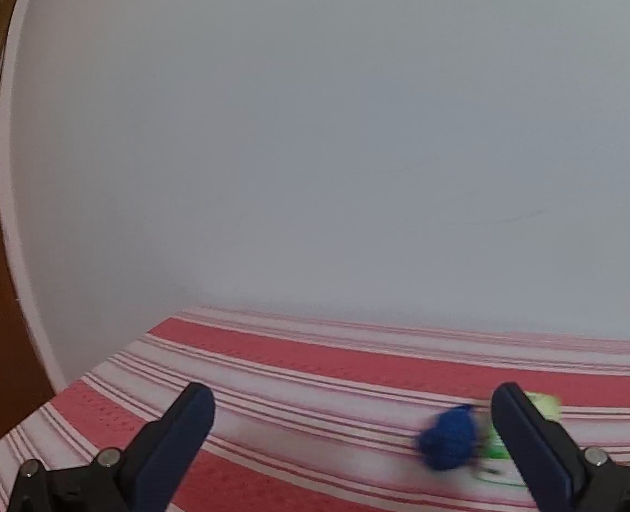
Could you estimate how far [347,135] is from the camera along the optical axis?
13.16 inches

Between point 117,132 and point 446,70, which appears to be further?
point 117,132

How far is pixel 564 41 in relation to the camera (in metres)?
0.208

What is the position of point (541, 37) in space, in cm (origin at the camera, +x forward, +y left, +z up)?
(21.8, -20.8, 22.2)

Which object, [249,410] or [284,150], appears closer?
[249,410]

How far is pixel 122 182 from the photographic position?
1.620ft

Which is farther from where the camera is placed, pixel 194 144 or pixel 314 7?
pixel 194 144

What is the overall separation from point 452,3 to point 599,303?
35.6 cm

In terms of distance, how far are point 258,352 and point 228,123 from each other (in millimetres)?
273

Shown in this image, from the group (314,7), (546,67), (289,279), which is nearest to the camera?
(546,67)

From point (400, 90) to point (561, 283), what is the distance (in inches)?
10.28

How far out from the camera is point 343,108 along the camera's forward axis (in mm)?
327

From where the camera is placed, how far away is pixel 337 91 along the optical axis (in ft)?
1.063

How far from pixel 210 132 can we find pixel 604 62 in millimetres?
462

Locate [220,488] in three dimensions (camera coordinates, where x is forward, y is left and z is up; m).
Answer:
(0.167, 0.064, -0.142)

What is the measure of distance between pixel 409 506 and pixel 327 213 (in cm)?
29.5

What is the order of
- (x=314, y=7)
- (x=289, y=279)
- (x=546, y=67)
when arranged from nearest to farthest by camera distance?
(x=546, y=67) < (x=314, y=7) < (x=289, y=279)

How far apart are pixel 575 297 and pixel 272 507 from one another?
13.70 inches

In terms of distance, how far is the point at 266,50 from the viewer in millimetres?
339

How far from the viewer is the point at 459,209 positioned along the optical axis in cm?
31.0

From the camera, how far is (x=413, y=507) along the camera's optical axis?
0.462 feet

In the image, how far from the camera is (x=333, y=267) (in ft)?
1.264

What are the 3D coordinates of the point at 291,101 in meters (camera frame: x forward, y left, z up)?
(0.347, 0.030, 0.173)
